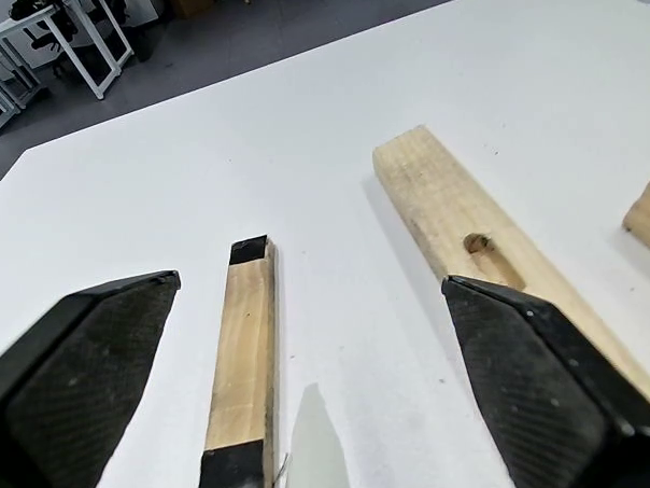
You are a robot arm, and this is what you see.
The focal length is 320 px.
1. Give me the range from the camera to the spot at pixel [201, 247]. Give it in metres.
0.237
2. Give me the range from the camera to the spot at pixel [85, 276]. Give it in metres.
0.249
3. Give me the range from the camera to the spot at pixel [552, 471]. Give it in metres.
0.052
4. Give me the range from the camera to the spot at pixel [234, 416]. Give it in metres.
0.131
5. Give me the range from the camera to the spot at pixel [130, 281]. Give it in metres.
0.081
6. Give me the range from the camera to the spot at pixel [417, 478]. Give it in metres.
0.114
